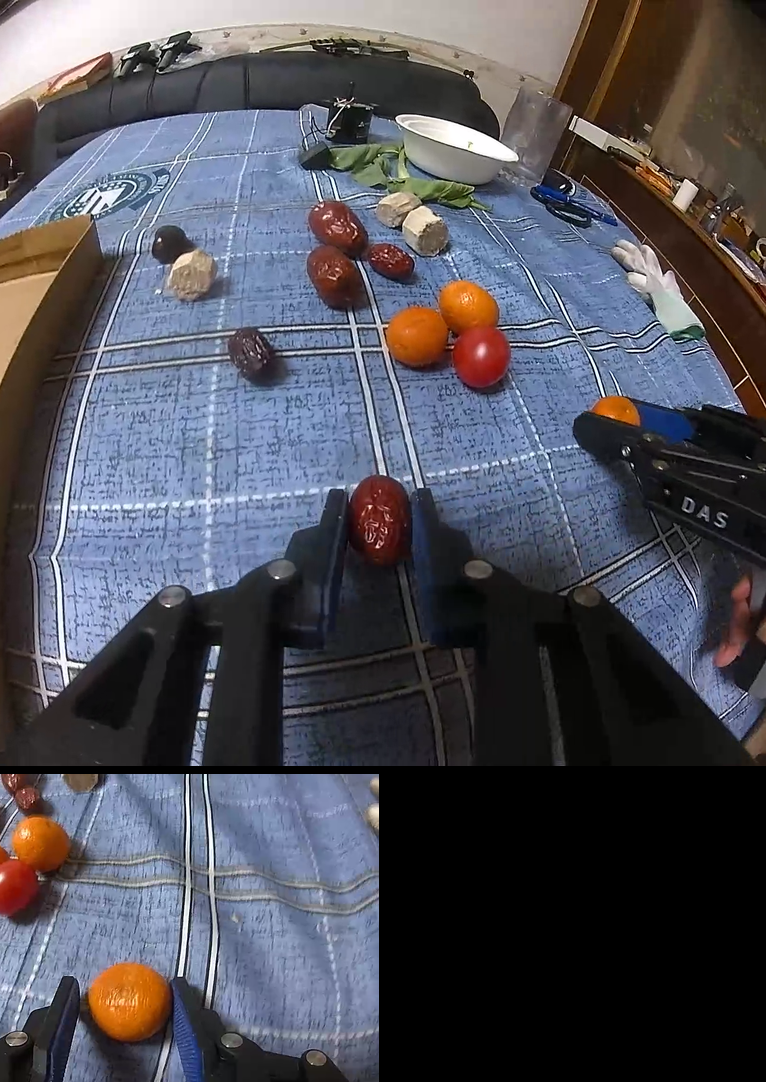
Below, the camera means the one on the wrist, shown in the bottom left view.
How far back from the lens is the point at [99, 816]?
(A) 85mm (B) 20mm (C) 41mm (D) 178mm
D
Find the distance between the point at [29, 1005] and the mandarin at [128, 1001].
(A) 12mm (B) 6mm (C) 54mm (D) 26mm
C
What's nearer the camera in this picture, the point at [96, 885] or the point at [29, 1005]?
(A) the point at [96, 885] (B) the point at [29, 1005]
B
For the mandarin at [128, 1001] and the point at [346, 1020], whose distance to the camera is larger?
(A) the mandarin at [128, 1001] (B) the point at [346, 1020]
B
If I'm looking through this camera, how far away is the point at [31, 892]?
(A) 496mm (B) 254mm (C) 130mm (D) 66mm
C
The point at [116, 945] — depth?
(A) 88mm (B) 212mm (C) 136mm
C
Depth to the point at [36, 985], please.
(A) 77mm (B) 122mm
B
